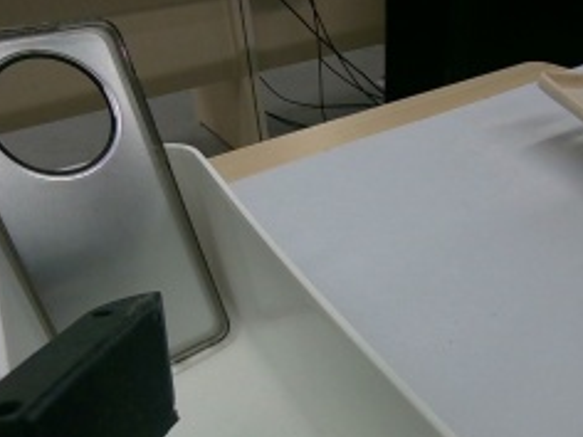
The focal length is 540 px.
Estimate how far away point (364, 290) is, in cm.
32.4
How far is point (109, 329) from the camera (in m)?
0.080
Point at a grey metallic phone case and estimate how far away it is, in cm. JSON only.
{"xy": [95, 220], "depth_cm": 24.8}
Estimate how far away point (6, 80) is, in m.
1.362
